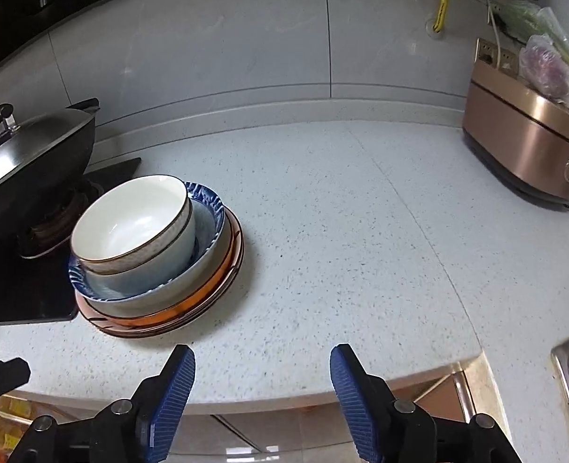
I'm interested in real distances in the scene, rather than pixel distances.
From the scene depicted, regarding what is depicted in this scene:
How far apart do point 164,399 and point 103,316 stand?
20.7cm

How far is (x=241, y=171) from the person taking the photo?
46.2cm

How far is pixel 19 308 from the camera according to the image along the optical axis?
275mm

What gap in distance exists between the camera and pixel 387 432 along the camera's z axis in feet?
0.199

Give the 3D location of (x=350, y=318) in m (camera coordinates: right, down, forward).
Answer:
(0.063, 0.080, 0.259)

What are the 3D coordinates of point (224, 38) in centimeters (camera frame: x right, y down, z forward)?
(-10.9, -39.4, 48.2)

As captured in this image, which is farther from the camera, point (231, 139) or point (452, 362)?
point (231, 139)

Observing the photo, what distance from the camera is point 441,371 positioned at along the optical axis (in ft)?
0.713

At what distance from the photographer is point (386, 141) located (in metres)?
0.530

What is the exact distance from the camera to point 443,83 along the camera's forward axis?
56.1 cm

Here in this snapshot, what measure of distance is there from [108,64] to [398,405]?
0.704m

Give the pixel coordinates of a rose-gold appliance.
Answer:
(534, 142)

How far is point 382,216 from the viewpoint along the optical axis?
36.4 centimetres

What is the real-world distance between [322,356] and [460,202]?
0.324 meters

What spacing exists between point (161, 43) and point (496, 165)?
0.707m

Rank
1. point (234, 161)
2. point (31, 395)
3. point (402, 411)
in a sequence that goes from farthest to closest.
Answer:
point (234, 161)
point (31, 395)
point (402, 411)

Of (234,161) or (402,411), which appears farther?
(234,161)

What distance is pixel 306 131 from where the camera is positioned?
569 mm
